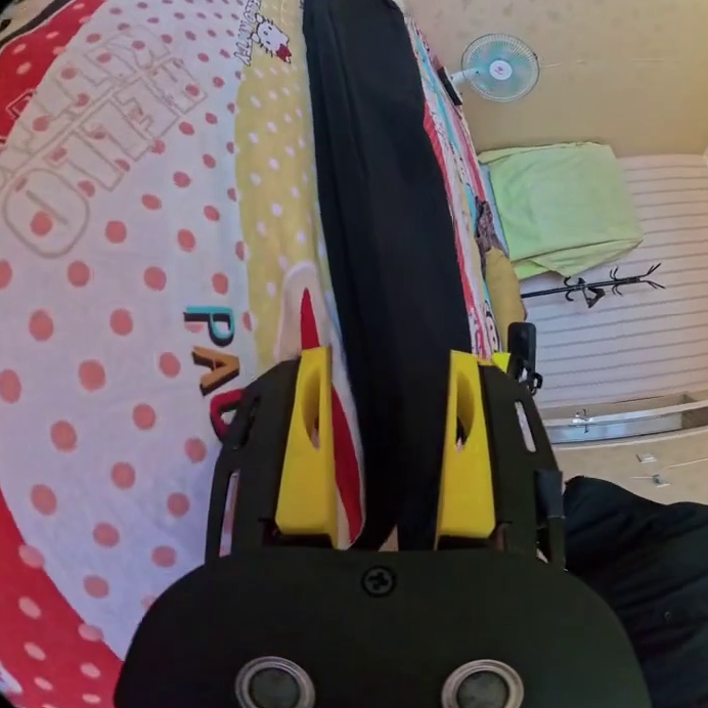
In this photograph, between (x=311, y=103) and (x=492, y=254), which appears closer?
(x=311, y=103)

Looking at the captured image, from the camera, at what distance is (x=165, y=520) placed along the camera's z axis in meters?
0.084

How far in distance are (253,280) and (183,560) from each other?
5.03 inches

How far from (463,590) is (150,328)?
0.404 feet

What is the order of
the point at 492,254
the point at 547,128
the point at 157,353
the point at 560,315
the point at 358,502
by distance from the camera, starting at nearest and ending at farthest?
the point at 157,353 < the point at 358,502 < the point at 492,254 < the point at 547,128 < the point at 560,315

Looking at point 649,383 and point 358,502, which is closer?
point 358,502

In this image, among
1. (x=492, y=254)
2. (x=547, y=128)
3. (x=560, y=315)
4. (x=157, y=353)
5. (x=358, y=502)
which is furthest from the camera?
(x=560, y=315)

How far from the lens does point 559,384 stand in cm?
220.8

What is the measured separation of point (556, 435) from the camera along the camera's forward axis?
1.818m

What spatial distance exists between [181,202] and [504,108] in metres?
2.308

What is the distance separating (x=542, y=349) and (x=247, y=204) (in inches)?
107.42

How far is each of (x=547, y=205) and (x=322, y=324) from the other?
2.466m

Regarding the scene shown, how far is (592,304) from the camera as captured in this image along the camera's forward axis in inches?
73.83

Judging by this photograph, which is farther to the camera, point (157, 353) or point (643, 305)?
point (643, 305)

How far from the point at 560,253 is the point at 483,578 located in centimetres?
254.1

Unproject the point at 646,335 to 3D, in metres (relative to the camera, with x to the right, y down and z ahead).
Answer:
(2.518, -0.183, 1.680)

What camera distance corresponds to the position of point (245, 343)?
13.0 cm

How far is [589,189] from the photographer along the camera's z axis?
5.188ft

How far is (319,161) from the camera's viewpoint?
20.2 cm

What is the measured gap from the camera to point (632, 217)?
146.1cm

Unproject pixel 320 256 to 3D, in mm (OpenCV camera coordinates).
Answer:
(-24, -67, 193)

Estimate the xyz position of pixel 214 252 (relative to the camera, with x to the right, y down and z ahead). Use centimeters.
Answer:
(-6.5, -4.6, 12.2)

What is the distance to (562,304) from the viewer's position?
82.88 inches
